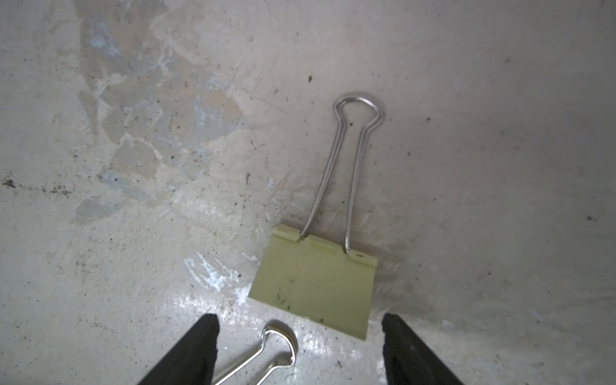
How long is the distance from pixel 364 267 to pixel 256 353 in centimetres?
7.3

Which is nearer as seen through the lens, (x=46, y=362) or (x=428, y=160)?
(x=428, y=160)

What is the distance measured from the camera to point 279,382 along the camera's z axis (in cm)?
12.5

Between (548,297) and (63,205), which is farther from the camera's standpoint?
(63,205)

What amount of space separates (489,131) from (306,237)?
95 millimetres

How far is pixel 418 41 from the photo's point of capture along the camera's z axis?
11.1 cm

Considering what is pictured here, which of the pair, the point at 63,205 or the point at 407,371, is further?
the point at 63,205

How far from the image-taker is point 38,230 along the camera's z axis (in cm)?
13.8

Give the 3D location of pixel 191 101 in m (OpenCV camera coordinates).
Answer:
(-0.062, -0.045, 0.124)

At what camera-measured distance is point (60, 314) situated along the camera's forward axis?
0.139 metres

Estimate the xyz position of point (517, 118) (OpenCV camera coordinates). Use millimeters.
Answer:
(93, -31, 108)

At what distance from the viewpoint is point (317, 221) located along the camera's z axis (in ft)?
0.391

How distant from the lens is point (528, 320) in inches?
4.36

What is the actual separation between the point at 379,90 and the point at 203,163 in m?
0.095

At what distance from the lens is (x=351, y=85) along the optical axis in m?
0.115

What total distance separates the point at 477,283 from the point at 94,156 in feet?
0.694

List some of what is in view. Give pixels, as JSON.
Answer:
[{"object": "yellow clip", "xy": [317, 290]}]

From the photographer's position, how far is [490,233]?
0.111 m
